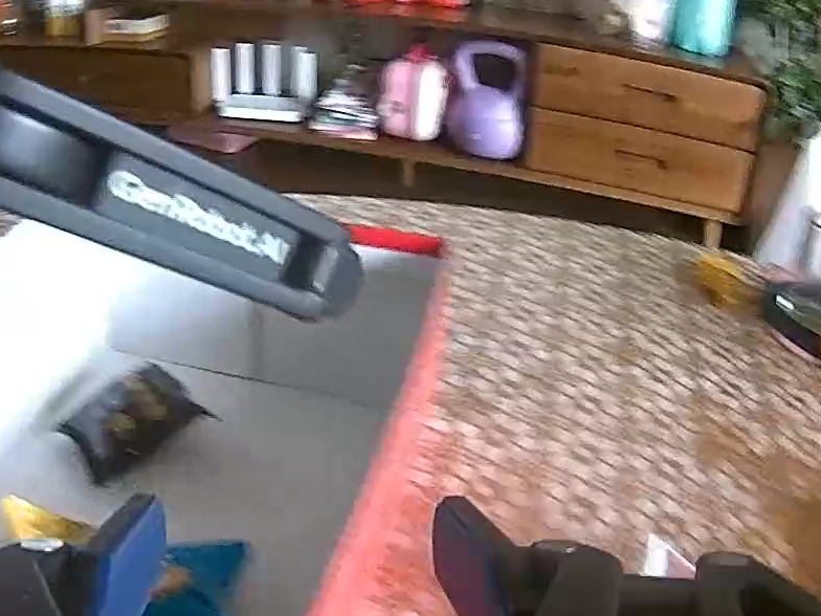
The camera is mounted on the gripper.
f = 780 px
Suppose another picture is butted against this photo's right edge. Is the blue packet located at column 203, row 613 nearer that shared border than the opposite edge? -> no
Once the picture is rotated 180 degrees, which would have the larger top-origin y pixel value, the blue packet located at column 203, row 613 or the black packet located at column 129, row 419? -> the black packet
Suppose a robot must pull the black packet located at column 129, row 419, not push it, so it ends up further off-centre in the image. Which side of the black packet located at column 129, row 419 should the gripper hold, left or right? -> left
